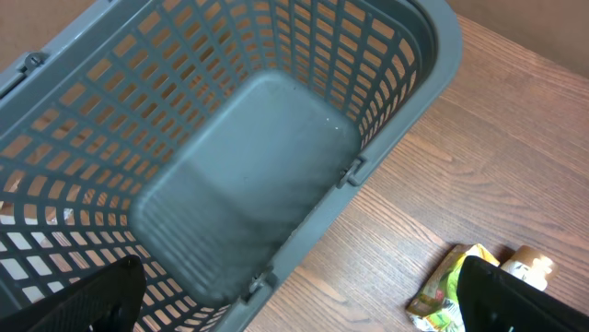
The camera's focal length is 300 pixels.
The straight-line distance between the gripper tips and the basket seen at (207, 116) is 44.5 cm.
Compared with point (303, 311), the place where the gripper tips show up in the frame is higher.
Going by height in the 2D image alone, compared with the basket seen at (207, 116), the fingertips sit lower.
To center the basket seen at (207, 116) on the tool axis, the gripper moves 14.7 cm to the left and 7.2 cm down.
